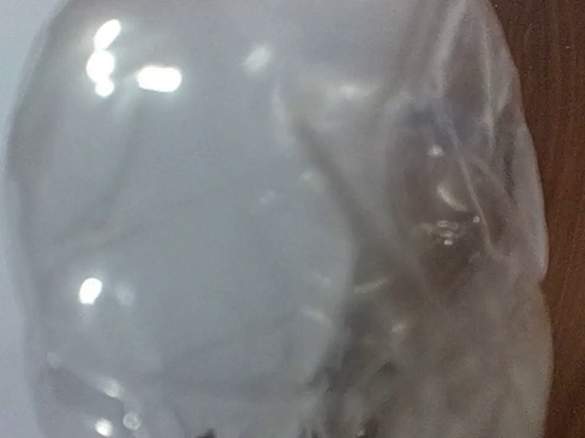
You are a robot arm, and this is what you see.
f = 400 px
Please report the distance between the lens and the surface at x=548, y=303. [mm] -> ~300 mm
So how far is the surface at x=3, y=276 from the surface at x=573, y=67 in mm? -> ~726 mm
I'd like the distance from the camera to the surface at x=563, y=180. [mm] -> ~327 mm
What's the distance from my viewpoint to the surface at x=3, y=276 in mm? -> ~429 mm
In this picture, how far from the camera is the surface at x=580, y=107 in mm? -> ~327 mm
Could you check which is nearer to the camera, the surface at x=581, y=95 or the surface at x=31, y=4? -> the surface at x=581, y=95
